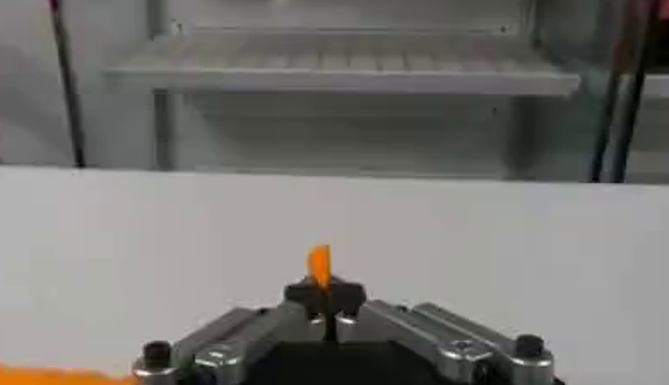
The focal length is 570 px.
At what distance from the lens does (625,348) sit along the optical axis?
29.2 cm

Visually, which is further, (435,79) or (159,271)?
(435,79)

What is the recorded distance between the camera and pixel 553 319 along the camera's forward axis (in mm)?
311

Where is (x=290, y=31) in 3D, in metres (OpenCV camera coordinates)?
(-0.108, -0.388, 1.351)

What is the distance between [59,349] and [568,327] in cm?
26.3

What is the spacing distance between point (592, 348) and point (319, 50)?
1003mm

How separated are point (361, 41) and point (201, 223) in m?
0.952

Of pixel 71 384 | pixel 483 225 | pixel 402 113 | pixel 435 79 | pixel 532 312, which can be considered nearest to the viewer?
pixel 71 384

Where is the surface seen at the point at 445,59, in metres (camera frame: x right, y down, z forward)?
(0.224, -0.271, 1.151)

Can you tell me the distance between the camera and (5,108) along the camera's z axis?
1.750 m

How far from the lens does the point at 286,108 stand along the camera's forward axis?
144.5 cm

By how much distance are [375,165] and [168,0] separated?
0.669 meters

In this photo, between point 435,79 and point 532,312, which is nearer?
point 532,312

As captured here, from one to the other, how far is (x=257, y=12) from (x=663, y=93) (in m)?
0.896

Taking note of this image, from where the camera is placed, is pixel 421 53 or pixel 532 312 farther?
pixel 421 53

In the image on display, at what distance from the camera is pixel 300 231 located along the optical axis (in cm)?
38.9

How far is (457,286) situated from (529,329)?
4.8cm

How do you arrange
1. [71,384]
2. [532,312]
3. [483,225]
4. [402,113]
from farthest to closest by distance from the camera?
[402,113], [483,225], [532,312], [71,384]

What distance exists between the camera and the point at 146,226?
1.292 feet

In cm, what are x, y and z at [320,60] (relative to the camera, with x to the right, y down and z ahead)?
(-2.9, -26.6, 113.5)

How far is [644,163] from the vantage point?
1.447 meters

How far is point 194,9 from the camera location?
4.555ft

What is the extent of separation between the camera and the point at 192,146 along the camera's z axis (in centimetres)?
151.2
